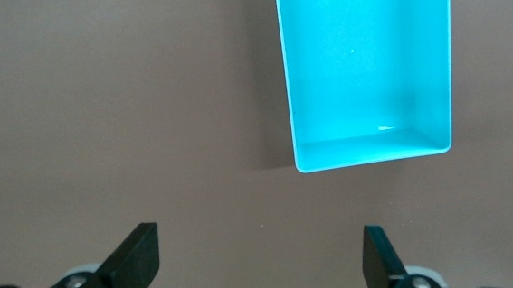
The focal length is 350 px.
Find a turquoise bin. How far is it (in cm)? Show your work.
Pixel: (364, 0)
Edges: (283, 59), (450, 41)
Size in pixels = √((450 - 283)² + (59 - 41)²) = 168 px
True size ≈ 25.5 cm
Distance = focal length × true size / size in pixels = 350 × 25.5 / 168 = 53.1 cm
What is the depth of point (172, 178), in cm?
61.2
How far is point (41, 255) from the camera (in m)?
0.624
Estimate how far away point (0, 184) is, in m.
0.591
